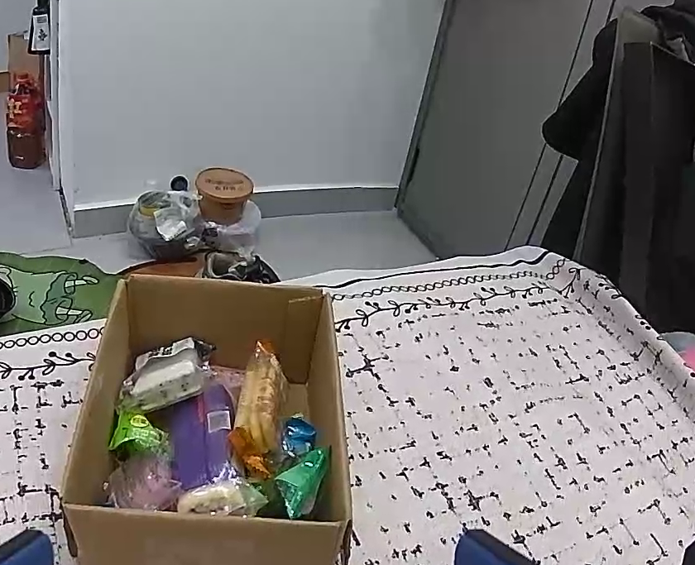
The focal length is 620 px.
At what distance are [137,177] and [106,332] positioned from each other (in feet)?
3.84

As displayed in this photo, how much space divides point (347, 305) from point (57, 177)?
48.70 inches

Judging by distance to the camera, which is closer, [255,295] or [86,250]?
[255,295]

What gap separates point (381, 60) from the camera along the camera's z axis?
5.080ft

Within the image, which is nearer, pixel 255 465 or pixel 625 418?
pixel 255 465

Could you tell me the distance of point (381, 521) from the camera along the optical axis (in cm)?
41.3

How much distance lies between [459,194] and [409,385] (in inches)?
44.98

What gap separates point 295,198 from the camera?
5.489 ft

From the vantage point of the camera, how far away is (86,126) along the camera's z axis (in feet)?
4.35

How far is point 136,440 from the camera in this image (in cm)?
39.0

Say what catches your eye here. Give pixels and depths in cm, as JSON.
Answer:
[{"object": "purple pack", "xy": [203, 436], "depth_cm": 38.6}, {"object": "patterned tablecloth", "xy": [510, 432], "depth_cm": 50.7}, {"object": "orange pack", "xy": [259, 399], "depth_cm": 40.1}, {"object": "open cardboard box", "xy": [203, 548], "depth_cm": 29.9}, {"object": "tub", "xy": [224, 196], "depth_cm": 138.7}]

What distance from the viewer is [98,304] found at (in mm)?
1215

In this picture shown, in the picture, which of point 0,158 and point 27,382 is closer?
point 27,382

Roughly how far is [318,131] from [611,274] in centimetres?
104.6

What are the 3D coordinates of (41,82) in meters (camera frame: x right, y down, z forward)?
(-0.828, -0.600, 1.527)

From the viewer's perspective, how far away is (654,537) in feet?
1.43

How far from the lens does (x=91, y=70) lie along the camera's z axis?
1.25 meters

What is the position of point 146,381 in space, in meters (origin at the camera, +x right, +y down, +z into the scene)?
(-0.142, 0.069, 0.418)
